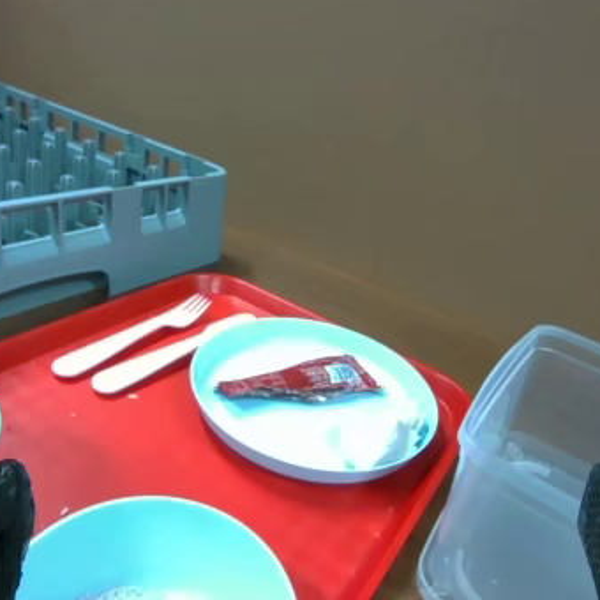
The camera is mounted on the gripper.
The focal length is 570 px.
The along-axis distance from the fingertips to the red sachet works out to 30 centimeters.
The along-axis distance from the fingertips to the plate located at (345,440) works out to 24 centimeters.
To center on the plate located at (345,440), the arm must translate right.
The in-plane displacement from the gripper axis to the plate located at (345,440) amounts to 2 centimeters right and 19 centimeters down.
